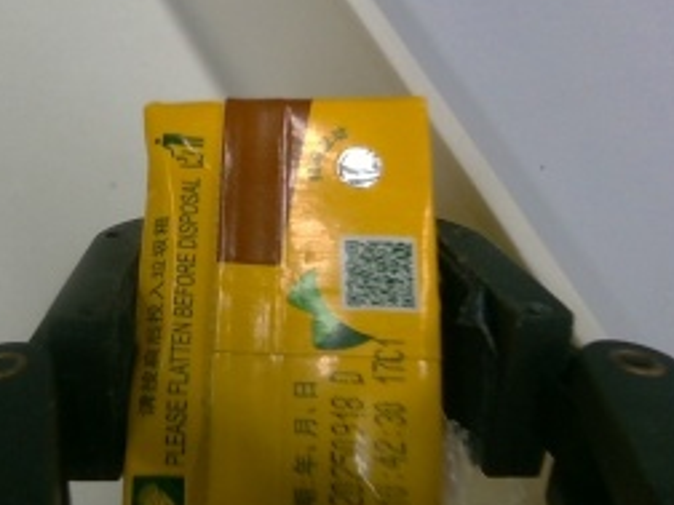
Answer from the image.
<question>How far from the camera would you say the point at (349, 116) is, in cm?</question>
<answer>That's 9 centimeters.</answer>
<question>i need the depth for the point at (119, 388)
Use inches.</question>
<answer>It's 3 inches away.</answer>
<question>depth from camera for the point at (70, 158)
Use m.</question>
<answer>Around 0.18 meters.</answer>
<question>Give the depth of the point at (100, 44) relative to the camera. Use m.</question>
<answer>0.20 meters or so.</answer>
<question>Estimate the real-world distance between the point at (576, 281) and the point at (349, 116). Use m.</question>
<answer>I'd say 0.13 meters.</answer>
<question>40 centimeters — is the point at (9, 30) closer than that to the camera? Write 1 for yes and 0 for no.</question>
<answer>1</answer>
